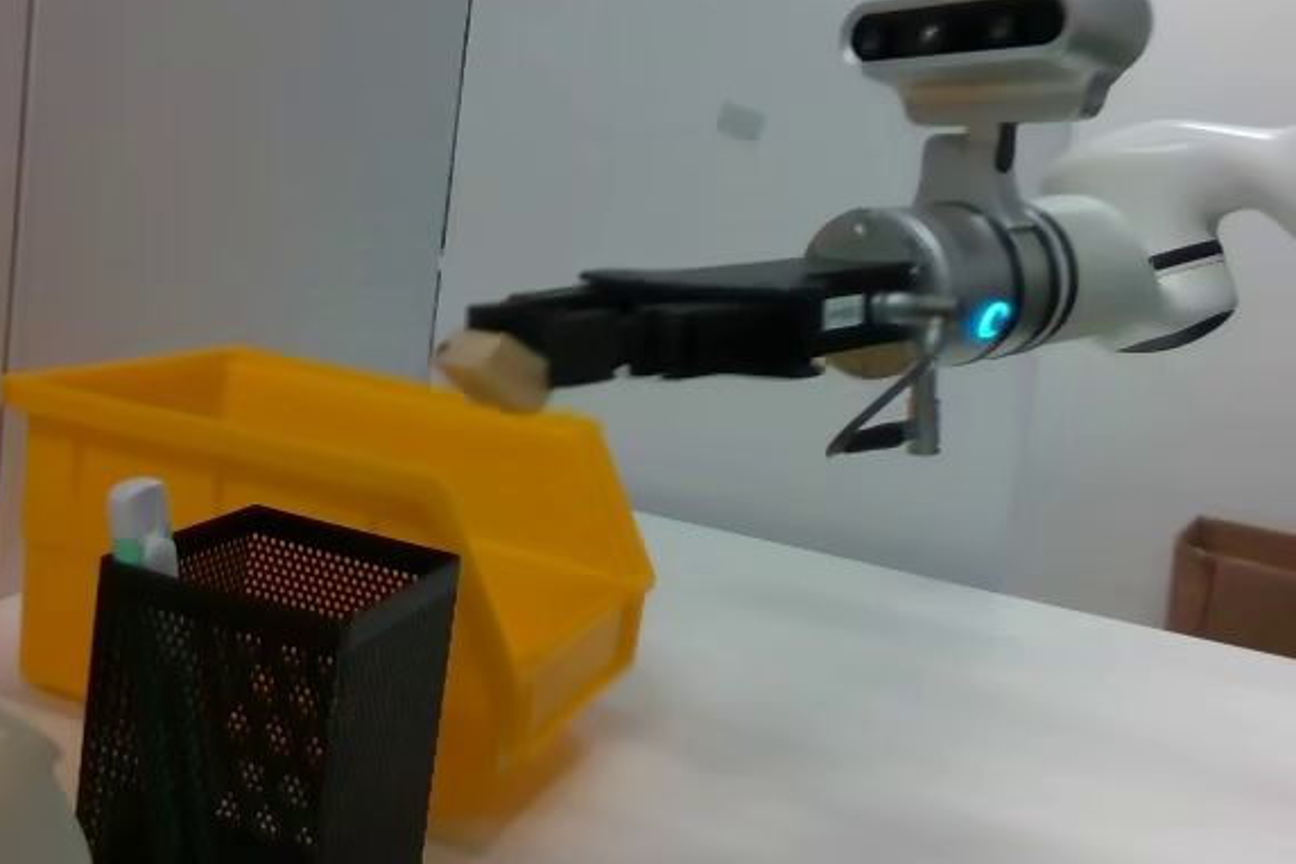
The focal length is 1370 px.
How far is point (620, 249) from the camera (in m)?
0.921
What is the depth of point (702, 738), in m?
0.559
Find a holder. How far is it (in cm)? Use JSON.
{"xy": [270, 713], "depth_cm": 34.0}
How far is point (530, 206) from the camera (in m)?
0.939
